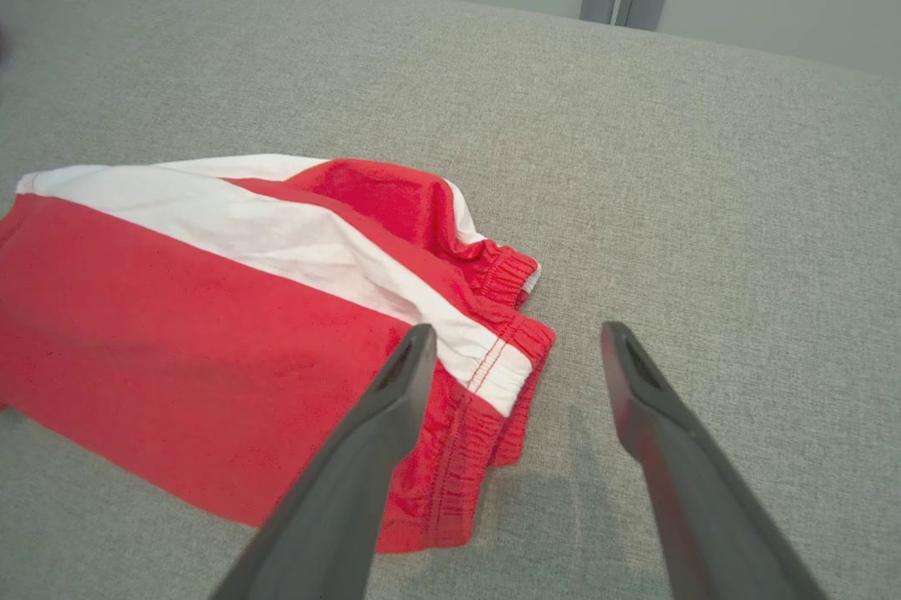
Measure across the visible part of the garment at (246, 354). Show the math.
Physical size ≈ 17.3 cm
Edges: (214, 512), (288, 156)
Size in the image = √((288 − 214)² + (512 − 156)²) = 364 px
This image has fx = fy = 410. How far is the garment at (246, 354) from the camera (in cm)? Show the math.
Depth = focal length × physical size / size in the image = 410 × 17.3 / 364 = 19.5 cm
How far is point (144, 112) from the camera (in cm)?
26.9
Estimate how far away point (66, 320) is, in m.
0.17
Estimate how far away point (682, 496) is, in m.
0.07
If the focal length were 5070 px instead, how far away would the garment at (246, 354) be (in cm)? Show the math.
Depth = focal length × physical size / size in the image = 5070 × 17.3 / 364 = 241.0 cm
